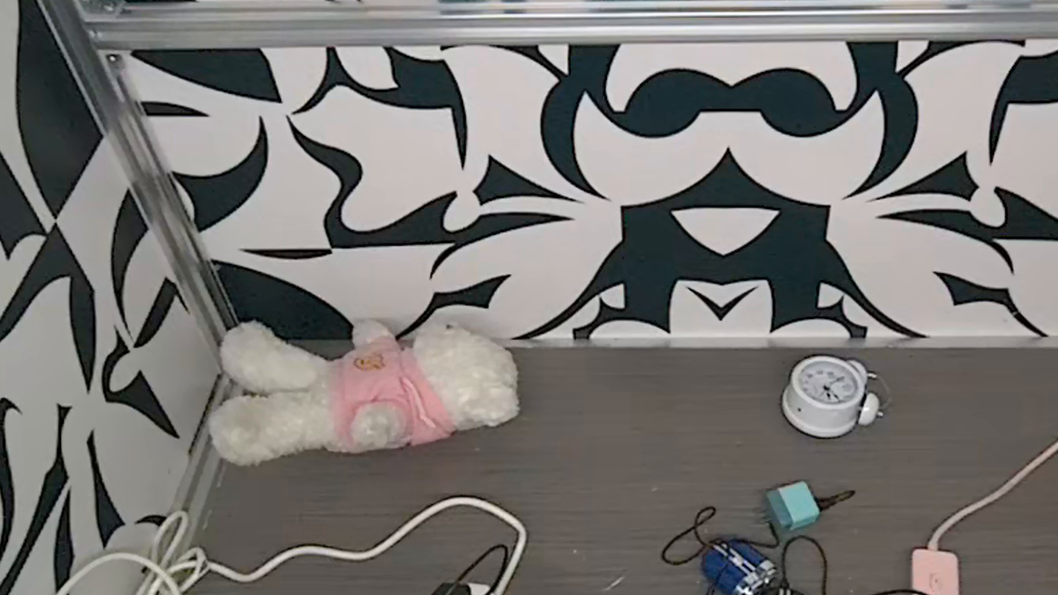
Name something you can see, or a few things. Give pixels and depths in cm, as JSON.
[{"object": "teal usb charger plug", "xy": [795, 504], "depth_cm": 104.3}, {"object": "white plush toy pink outfit", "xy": [281, 401], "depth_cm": 103.3}, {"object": "small white alarm clock", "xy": [823, 394], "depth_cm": 112.6}]
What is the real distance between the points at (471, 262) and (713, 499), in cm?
38.9
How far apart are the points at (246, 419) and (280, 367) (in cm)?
10.5
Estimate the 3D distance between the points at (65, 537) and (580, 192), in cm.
60.2
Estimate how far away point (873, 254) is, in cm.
116.5
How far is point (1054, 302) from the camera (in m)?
1.227
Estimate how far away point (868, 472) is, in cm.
111.6
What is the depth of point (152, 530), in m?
1.105
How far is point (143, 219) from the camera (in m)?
1.080
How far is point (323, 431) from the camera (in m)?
1.036
